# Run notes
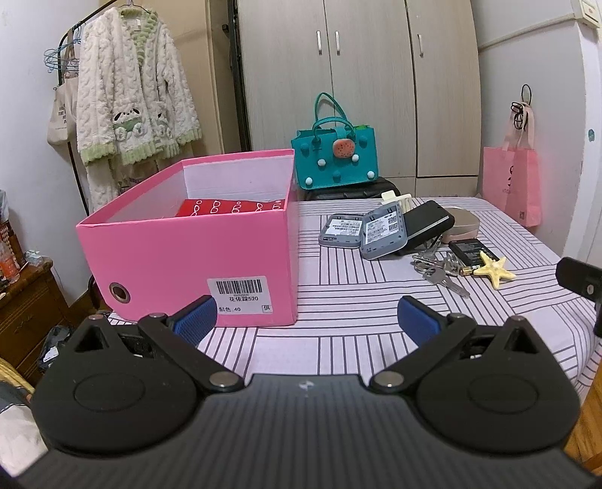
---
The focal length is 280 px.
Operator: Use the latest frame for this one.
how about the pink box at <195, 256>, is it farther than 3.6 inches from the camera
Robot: yes
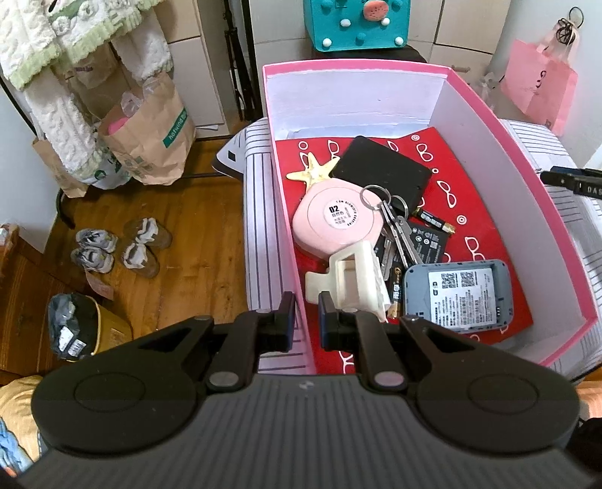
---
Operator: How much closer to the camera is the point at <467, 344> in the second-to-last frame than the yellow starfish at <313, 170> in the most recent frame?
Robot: 7.8 inches
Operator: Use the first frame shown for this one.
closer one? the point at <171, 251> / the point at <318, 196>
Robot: the point at <171, 251>
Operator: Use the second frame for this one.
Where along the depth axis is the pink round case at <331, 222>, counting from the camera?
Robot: 9.0 inches
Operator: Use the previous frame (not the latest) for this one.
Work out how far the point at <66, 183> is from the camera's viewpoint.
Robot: 43.0 inches
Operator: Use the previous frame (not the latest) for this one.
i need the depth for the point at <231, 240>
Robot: 8.0 inches
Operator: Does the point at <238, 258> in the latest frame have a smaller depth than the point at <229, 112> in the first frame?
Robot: yes
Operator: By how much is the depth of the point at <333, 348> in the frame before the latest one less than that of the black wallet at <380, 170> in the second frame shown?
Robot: 1.8 inches
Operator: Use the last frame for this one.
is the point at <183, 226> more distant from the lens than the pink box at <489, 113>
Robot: yes
